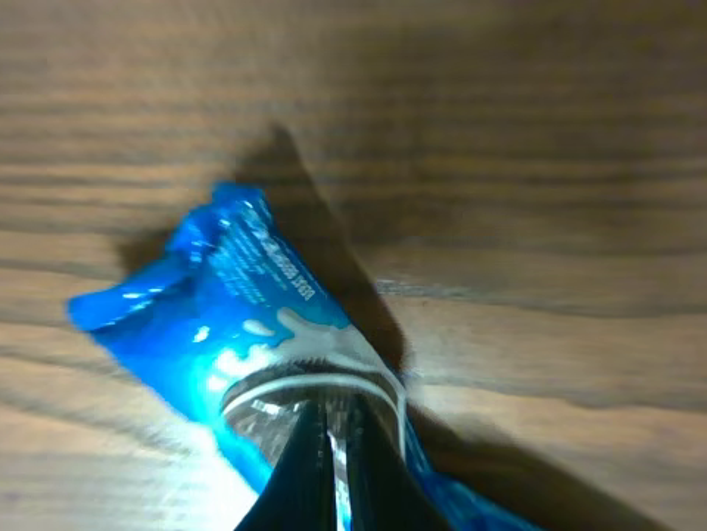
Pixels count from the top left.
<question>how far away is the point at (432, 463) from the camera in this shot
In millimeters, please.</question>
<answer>141 mm</answer>
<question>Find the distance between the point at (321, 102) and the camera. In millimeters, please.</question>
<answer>129 mm</answer>
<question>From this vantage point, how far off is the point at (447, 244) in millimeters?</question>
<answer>132 mm</answer>
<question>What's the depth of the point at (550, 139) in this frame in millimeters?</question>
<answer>127 mm</answer>
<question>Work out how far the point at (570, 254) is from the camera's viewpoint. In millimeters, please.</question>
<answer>131 mm</answer>
